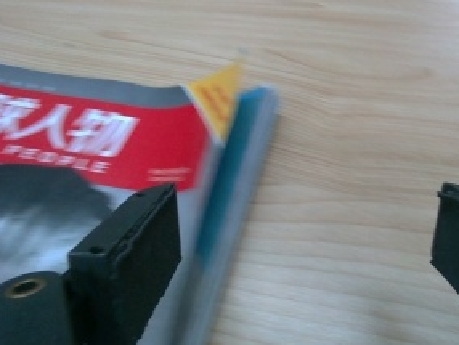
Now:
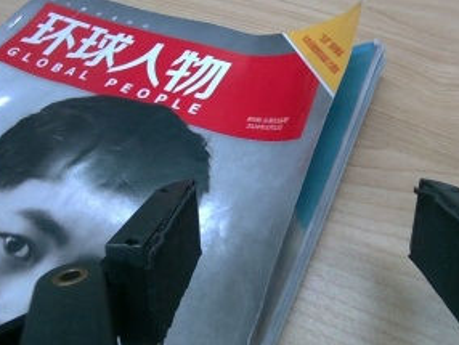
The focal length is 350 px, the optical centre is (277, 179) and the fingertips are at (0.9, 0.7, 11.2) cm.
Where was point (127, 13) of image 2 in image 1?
[28, 77]
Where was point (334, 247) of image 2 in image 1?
[242, 286]
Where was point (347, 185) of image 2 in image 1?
[251, 223]
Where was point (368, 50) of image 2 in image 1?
[256, 96]
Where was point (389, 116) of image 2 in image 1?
[287, 151]
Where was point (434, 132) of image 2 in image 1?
[329, 162]
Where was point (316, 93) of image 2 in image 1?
[211, 143]
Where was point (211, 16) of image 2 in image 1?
[115, 72]
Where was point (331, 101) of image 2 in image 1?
[223, 150]
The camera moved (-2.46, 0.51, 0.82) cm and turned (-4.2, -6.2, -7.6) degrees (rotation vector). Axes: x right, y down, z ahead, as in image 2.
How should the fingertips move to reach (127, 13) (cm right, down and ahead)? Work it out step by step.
In image 1: (28, 77)
Lens distortion: small
With the camera's turn undone = (28, 77) rotated by (4.2, 6.2, 7.6) degrees = (92, 28)
Disparity in x = 92 − 127 = -35 px
Pixels from centre = 92 − 277 = -185 px
Depth = (focal length × move right − pixels from centre × move ahead) / disparity = (350 × (-2.46) − (-185) × 0.82) / (-35) = (-861 − (-151.7)) / (-35) = -709.3 / (-35) = 20.3 cm
Right of the camera = (x − centre x) × depth / focal length = (127 − 277) × 20.3 / 350 = -8.7 cm
Down from the camera = (y − centre y) × depth / focal length = (13 − 179) × 20.3 / 350 = -9.6 cm
From the fingertips = (right, down, depth) − fingertips = (-8.7, -9.6, 20.3) − (0.9, 0.7, 11.2) = (-9.6, -10.3, 9.1) cm
Is that point where the fingertips would close? no
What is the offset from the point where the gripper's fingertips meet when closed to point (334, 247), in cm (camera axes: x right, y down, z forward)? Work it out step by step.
In image 1: (242, 286)
Lens distortion: small
With the camera's turn undone = (242, 286) rotated by (4.2, 6.2, 7.6) degrees = (268, 255)
Disparity in x = 268 − 334 = -66 px
Pixels from centre = 268 − 277 = -9 px
Depth = (focal length × move right − pixels from centre × move ahead) / disparity = (350 × (-2.46) − (-9) × 0.82) / (-66) = (-861 − (-7.38)) / (-66) = -853.62 / (-66) = 12.9 cm
Right of the camera = (x − centre x) × depth / focal length = (334 − 277) × 12.9 / 350 = 2.1 cm
Down from the camera = (y − centre y) × depth / focal length = (247 − 179) × 12.9 / 350 = 2.5 cm
From the fingertips = (right, down, depth) − fingertips = (2.1, 2.5, 12.9) − (0.9, 0.7, 11.2) = (1.2, 1.8, 1.7) cm
Is that point where the fingertips would close? no
